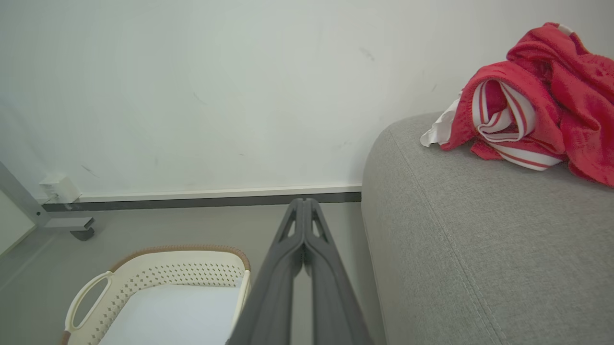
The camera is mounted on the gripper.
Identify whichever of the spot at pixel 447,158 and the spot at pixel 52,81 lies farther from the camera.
spot at pixel 52,81
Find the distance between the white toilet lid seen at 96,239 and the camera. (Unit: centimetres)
not found
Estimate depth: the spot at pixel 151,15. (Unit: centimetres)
49.0
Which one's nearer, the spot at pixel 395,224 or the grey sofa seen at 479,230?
grey sofa seen at 479,230
